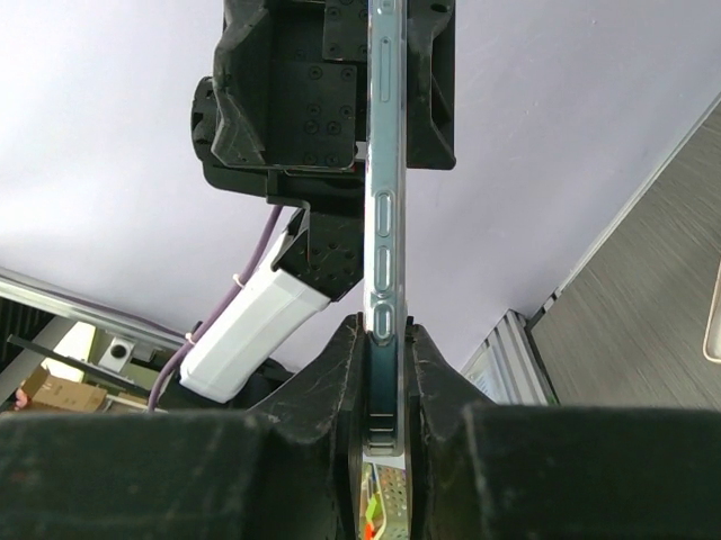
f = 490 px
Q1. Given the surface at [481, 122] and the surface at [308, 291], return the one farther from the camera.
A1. surface at [481, 122]

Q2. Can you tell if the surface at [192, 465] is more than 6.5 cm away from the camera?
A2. No

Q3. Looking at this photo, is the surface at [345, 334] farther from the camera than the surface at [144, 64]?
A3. No

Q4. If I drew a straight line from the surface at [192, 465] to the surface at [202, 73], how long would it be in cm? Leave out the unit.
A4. 69.3

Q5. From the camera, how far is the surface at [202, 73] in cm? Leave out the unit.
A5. 64.3

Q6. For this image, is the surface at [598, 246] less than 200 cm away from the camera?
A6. Yes

